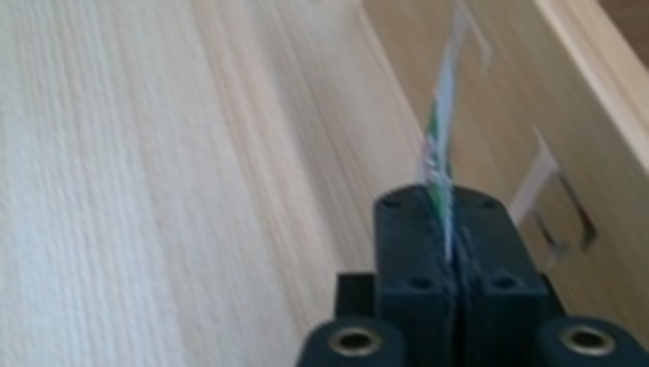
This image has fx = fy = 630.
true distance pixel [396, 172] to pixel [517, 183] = 4.9 centimeters.
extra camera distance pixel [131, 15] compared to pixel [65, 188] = 3.6 centimeters.
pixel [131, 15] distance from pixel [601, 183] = 16.4 centimeters.
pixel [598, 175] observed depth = 11.1 centimeters.
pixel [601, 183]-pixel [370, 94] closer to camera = Pixel [601, 183].
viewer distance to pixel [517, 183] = 14.2 centimeters.
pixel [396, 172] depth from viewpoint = 18.5 centimeters.
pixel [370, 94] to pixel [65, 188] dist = 9.3 centimeters.
